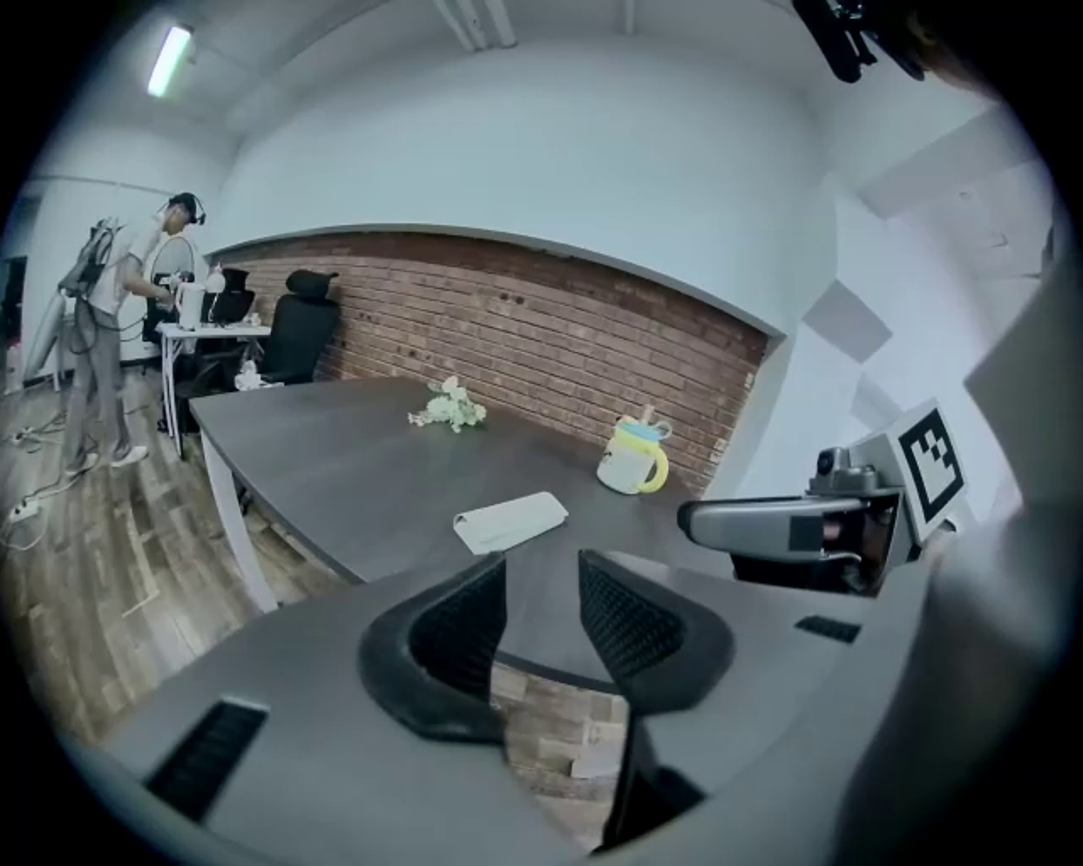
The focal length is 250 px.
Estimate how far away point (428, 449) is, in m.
0.494
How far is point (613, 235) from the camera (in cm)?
77.2
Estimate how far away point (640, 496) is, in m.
0.597
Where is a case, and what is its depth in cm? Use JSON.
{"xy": [510, 520], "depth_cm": 32.3}
